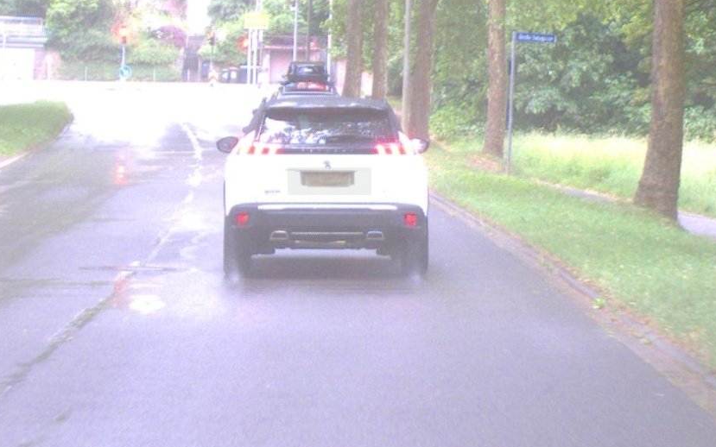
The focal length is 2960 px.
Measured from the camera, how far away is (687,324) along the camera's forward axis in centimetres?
1880

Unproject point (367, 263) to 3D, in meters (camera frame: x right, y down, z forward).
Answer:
(0.08, 0.33, 24.58)

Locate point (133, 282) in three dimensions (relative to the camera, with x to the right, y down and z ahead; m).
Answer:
(-1.83, 0.48, 24.14)

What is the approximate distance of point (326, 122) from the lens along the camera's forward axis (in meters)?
24.4

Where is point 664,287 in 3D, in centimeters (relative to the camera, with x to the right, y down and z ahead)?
(218, 45, 2096)

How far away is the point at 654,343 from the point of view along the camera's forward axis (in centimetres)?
1797

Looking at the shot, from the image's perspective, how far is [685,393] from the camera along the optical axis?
15082 mm

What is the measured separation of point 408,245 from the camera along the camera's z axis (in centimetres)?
2471

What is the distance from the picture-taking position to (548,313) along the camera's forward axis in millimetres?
20350

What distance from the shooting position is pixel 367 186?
961 inches

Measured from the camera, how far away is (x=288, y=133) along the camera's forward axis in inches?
963

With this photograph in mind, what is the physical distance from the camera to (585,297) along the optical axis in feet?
72.0
